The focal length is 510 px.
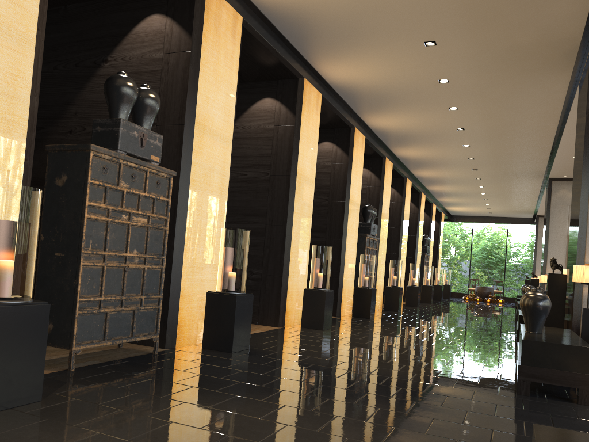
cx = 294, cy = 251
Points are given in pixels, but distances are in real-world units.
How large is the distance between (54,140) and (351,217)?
6.55 meters

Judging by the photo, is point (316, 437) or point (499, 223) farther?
point (499, 223)

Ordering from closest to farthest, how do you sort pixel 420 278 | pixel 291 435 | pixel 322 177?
pixel 291 435, pixel 322 177, pixel 420 278

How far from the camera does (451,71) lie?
8315 millimetres

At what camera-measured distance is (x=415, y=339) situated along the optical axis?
26.7ft

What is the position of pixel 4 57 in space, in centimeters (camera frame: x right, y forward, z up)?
(-207, 363, 138)

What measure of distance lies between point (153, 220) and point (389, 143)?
9343mm

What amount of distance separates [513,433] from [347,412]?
1.14 meters

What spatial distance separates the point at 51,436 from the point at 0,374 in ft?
2.06

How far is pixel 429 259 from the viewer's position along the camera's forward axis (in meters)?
21.5

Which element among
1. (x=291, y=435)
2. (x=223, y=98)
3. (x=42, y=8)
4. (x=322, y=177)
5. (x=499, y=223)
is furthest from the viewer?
(x=499, y=223)

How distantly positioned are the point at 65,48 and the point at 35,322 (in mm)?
4582

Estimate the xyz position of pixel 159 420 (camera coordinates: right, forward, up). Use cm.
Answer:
(-84, 317, -106)

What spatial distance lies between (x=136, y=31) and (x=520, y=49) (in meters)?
5.29

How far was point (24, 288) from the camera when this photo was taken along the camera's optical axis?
128 inches

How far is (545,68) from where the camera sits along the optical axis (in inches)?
311

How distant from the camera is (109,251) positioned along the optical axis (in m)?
4.61

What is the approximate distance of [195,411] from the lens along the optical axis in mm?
3419

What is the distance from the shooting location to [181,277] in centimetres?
573

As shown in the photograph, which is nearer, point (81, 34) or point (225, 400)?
point (225, 400)

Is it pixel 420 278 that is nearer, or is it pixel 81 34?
pixel 81 34

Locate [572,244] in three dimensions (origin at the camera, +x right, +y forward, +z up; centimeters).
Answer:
(395, 724, 10)

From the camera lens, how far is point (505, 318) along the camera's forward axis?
14459 millimetres
